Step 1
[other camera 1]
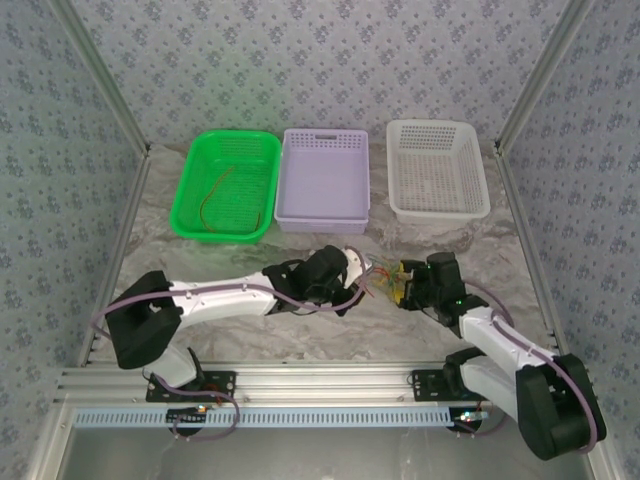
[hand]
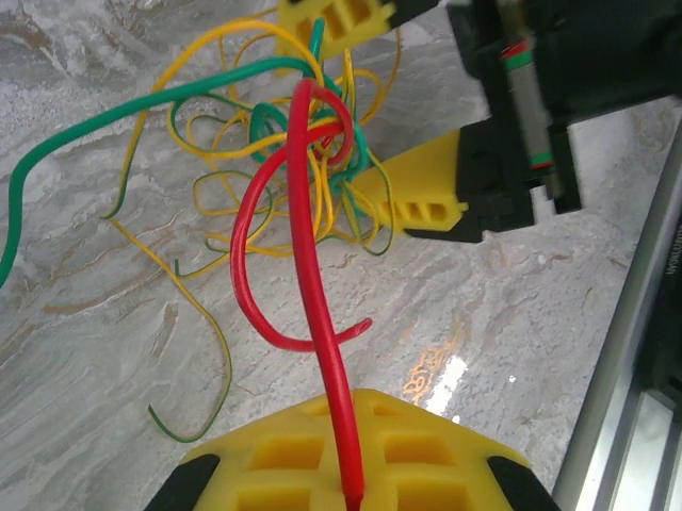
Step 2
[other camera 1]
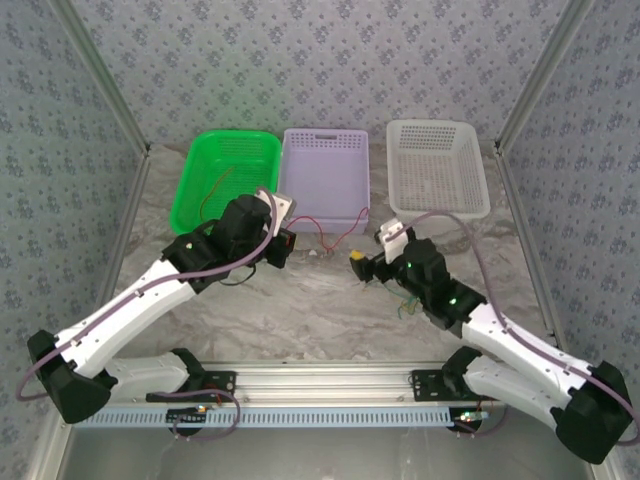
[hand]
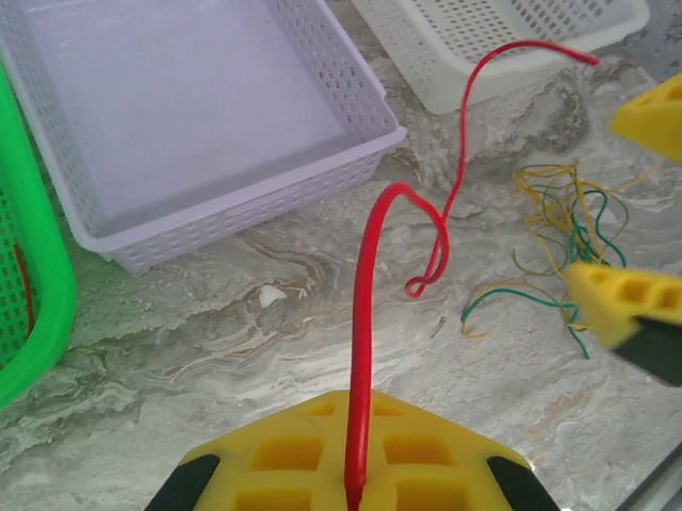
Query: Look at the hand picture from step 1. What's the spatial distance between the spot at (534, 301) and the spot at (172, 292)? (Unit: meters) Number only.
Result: 0.192
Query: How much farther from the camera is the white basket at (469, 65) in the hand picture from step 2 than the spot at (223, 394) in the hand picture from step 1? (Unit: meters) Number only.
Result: 0.164
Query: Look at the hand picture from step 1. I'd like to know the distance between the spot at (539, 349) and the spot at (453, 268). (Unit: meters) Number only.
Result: 0.064
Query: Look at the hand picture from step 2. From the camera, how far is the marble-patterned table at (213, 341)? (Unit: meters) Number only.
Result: 0.330
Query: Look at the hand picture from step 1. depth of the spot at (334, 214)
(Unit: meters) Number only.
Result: 0.216
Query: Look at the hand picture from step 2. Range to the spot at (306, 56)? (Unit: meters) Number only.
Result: 0.435
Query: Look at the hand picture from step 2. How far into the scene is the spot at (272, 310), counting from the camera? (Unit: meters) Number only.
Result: 0.348
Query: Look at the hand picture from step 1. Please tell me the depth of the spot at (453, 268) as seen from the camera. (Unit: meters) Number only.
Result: 0.230
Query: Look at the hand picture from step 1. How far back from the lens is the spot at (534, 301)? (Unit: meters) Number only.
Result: 0.236
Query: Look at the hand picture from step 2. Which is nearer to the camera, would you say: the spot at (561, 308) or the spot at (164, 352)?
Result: spot at (164, 352)
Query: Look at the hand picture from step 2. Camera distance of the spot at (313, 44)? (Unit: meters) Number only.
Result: 0.412
